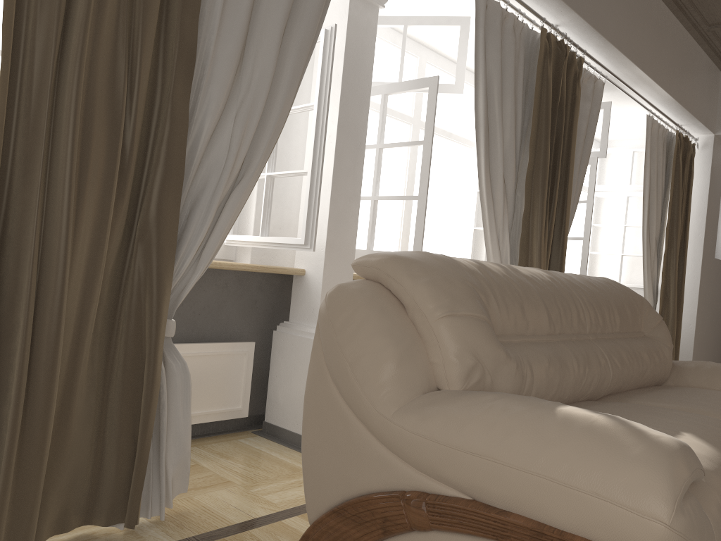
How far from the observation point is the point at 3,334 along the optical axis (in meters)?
1.50

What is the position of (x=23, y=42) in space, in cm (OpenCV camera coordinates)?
(-82, -55, 151)

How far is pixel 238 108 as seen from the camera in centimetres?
204

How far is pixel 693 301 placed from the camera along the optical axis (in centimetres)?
550

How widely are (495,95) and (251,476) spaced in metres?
2.12

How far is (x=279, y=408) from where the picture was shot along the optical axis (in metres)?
2.91

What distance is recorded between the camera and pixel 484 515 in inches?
52.1

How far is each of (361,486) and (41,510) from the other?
84 cm

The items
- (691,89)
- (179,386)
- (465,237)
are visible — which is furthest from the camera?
(691,89)

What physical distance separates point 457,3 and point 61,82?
2.41 meters

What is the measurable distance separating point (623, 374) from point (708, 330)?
418 centimetres

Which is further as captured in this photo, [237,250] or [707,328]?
[707,328]

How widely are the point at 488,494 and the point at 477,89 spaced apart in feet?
7.19

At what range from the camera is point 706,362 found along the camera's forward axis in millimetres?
2780

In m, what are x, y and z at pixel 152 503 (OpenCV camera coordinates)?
(-0.64, 0.71, 1.91)

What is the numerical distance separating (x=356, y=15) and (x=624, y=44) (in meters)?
1.93

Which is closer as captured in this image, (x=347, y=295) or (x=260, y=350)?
(x=347, y=295)

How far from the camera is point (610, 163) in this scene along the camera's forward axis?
607 cm

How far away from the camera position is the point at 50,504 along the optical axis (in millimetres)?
1646

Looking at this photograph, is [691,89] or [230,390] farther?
[691,89]

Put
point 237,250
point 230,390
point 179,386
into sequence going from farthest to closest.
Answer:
point 237,250
point 230,390
point 179,386

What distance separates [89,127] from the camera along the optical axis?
5.21ft

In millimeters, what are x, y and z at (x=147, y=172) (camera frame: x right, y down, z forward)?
(-621, -284, 1820)
